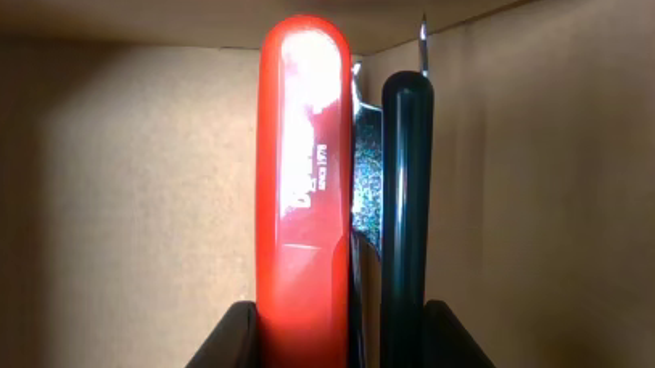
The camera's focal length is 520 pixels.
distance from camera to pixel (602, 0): 7.6 cm
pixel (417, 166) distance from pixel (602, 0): 3.7 cm
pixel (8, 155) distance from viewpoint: 12.1 cm
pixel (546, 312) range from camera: 9.3 cm
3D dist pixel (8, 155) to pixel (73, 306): 3.9 cm
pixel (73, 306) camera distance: 12.8 cm
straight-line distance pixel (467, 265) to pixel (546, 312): 2.3 cm
